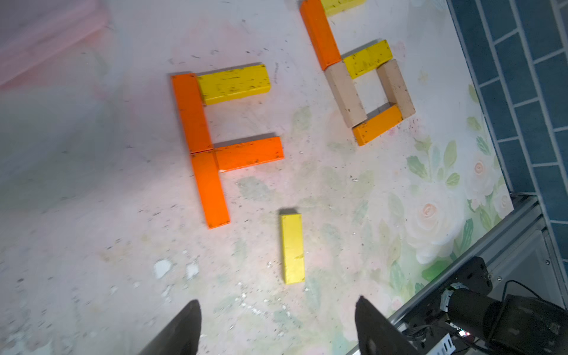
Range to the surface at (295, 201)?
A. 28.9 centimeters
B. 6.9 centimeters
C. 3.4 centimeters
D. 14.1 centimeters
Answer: A. 28.9 centimeters
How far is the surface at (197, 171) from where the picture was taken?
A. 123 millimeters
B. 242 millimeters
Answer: B. 242 millimeters
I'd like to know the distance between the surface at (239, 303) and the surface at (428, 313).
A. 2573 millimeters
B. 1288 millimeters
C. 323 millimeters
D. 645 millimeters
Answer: C. 323 millimeters
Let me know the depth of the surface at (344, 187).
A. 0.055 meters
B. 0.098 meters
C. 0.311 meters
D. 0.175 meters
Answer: C. 0.311 meters
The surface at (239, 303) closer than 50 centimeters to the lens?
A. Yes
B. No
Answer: A. Yes
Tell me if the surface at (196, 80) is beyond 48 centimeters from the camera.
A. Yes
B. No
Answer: B. No
